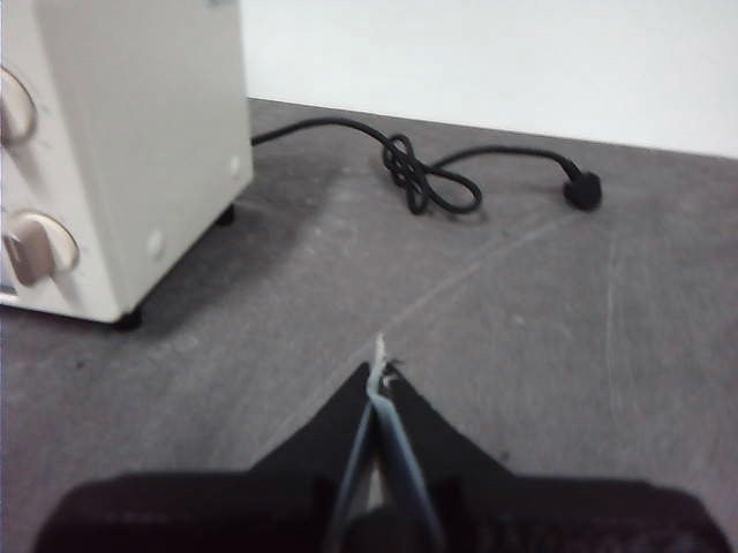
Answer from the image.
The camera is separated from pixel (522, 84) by 26 inches.
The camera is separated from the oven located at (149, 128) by 11 inches.
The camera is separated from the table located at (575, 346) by 14 inches.
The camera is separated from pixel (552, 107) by 26 inches.
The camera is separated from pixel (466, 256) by 17 inches.
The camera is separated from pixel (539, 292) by 16 inches.
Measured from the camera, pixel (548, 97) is 26 inches away.
